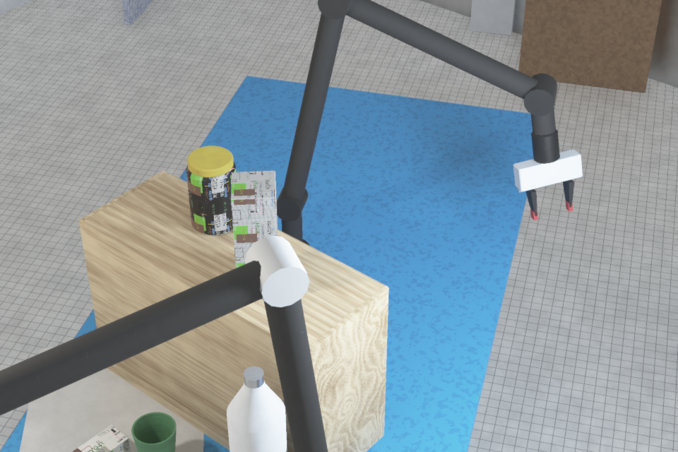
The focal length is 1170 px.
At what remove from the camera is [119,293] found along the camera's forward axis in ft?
6.53

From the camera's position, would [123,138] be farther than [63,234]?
Yes

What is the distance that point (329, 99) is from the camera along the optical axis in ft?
9.62

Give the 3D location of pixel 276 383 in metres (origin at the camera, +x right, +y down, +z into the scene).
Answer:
(-0.096, 0.242, 1.795)

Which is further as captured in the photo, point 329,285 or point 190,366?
point 190,366

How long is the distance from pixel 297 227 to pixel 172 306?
37.50 inches

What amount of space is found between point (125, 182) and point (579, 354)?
5.361 ft

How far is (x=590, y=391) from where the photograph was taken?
10.364ft

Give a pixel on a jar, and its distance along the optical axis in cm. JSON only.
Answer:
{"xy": [210, 189], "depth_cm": 187.1}

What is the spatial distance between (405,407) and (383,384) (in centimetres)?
15.2

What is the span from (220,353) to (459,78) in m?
2.84

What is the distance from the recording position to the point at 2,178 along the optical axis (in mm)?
3975

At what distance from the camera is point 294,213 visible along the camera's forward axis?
7.565 feet

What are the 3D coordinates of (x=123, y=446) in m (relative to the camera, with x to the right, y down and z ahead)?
(-0.363, 0.372, 1.966)

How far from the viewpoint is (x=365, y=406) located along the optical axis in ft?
6.31

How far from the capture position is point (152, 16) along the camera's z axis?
4938 millimetres

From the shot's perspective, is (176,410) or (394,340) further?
(394,340)

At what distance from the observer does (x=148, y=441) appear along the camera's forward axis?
1.96 meters
